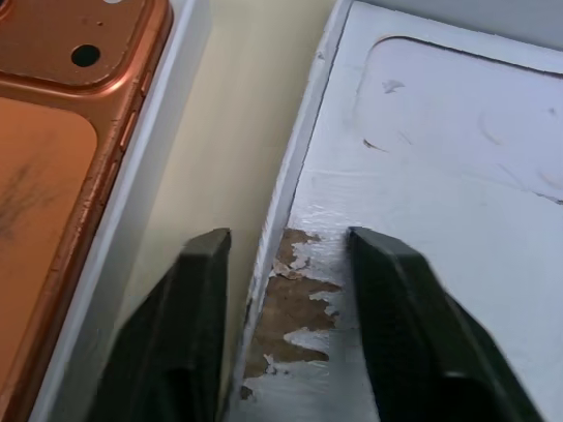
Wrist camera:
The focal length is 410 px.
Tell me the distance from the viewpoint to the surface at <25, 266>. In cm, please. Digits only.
8.2
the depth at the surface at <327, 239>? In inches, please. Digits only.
4.0
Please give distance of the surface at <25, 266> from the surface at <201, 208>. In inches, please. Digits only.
1.8
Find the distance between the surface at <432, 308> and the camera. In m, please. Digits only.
0.067
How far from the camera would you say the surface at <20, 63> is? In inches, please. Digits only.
3.8
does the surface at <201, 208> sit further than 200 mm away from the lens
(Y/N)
N
